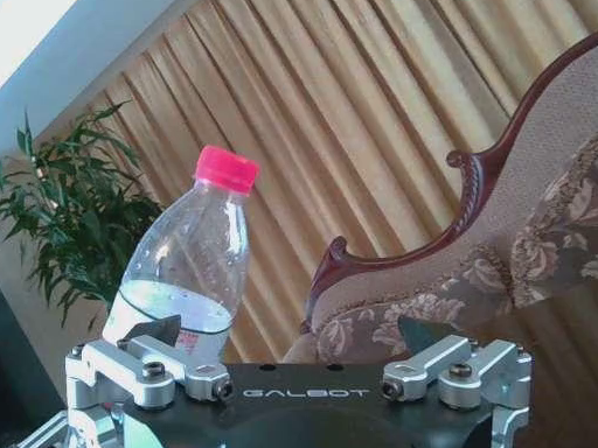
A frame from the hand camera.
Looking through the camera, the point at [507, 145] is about 1.63 m away.
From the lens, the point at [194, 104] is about 2.57 m away.
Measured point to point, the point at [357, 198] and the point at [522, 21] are 1.06 m apart.
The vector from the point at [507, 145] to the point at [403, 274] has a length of 0.59 m.
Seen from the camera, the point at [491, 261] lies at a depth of 1.54 m.
